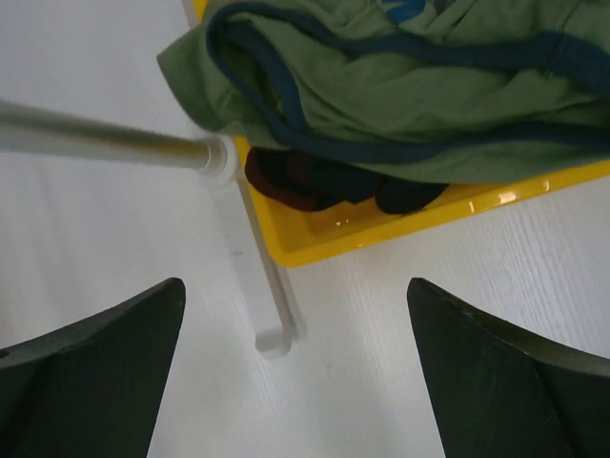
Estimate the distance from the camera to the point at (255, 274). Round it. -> approximately 0.33 metres
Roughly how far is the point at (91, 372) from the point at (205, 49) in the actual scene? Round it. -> approximately 0.25 metres
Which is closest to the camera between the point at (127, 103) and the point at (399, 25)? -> the point at (399, 25)
